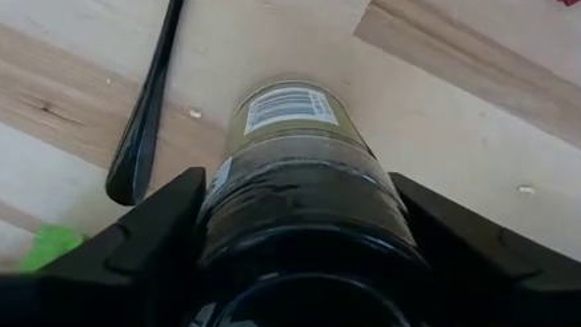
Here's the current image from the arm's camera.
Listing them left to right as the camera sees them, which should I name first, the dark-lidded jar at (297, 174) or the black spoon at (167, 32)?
the black spoon

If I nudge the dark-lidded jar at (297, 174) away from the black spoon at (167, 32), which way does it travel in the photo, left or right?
right

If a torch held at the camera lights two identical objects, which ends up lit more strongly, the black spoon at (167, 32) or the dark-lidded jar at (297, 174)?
the dark-lidded jar

